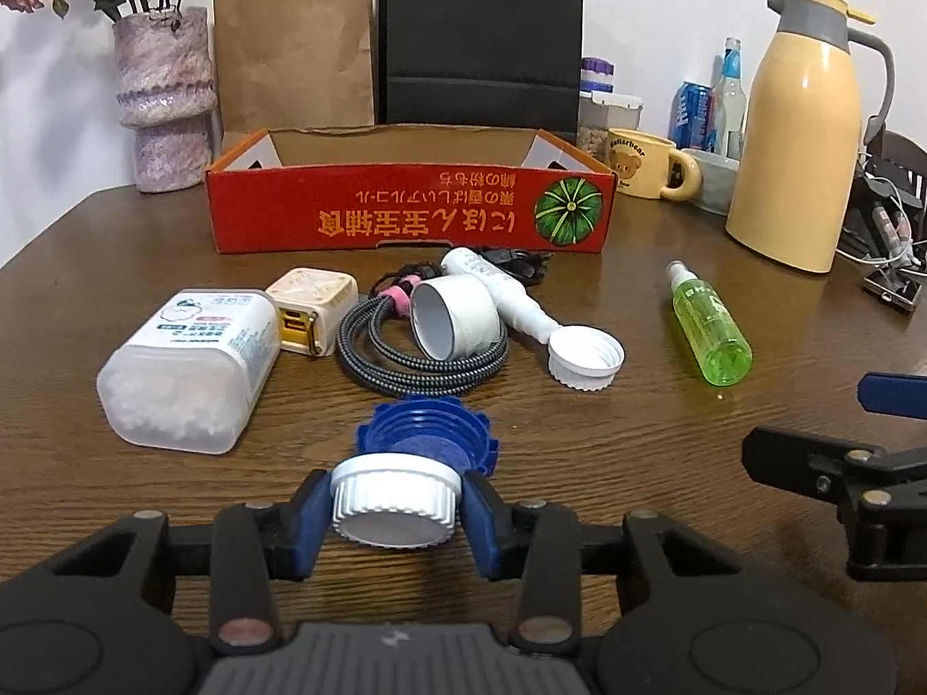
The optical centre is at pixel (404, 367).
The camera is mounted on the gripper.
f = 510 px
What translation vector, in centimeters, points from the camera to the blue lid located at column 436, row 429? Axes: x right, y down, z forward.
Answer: (1.5, 2.8, 19.5)
